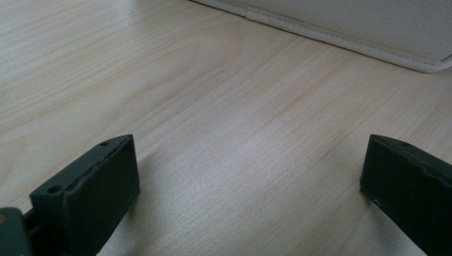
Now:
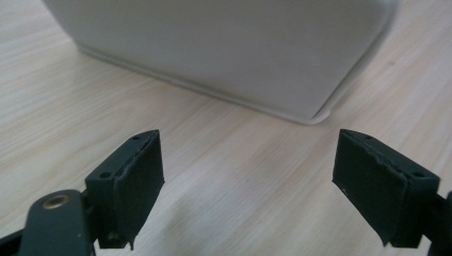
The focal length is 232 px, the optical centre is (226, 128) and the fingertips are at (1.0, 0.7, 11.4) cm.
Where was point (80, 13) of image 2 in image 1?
out of view
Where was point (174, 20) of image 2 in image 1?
out of view
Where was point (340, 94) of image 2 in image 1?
out of view
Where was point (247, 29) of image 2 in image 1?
out of view
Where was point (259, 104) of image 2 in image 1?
[364, 41]
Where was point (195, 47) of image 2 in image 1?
out of view
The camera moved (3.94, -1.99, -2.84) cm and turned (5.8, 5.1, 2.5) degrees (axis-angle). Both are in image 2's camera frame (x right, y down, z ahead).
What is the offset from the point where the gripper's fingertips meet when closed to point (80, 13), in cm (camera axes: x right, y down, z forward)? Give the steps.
Match in image 1: out of view, so can't triangulate
Depth by eye ≈ 16.1 cm
Right of the camera = (x - centre x) × depth / focal length = (80 - 226) × 16.1 / 232 = -10.1 cm
Down from the camera = (y - centre y) × depth / focal length = (13 - 128) × 16.1 / 232 = -8.0 cm
From the fingertips = (right, down, depth) - fingertips = (-10.1, -8.0, 16.1) - (1.0, 0.7, 11.4) = (-11.1, -8.7, 4.7) cm
Would closing now pinch that exact spot? no
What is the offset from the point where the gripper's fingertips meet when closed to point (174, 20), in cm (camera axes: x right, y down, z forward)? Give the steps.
Match in image 1: out of view, so can't triangulate
Depth by eye ≈ 13.4 cm
Right of the camera = (x - centre x) × depth / focal length = (174 - 226) × 13.4 / 232 = -3.0 cm
Down from the camera = (y - centre y) × depth / focal length = (20 - 128) × 13.4 / 232 = -6.2 cm
From the fingertips = (right, down, depth) - fingertips = (-3.0, -6.2, 13.4) - (1.0, 0.7, 11.4) = (-4.0, -6.9, 2.0) cm
Would closing now pinch that exact spot? no
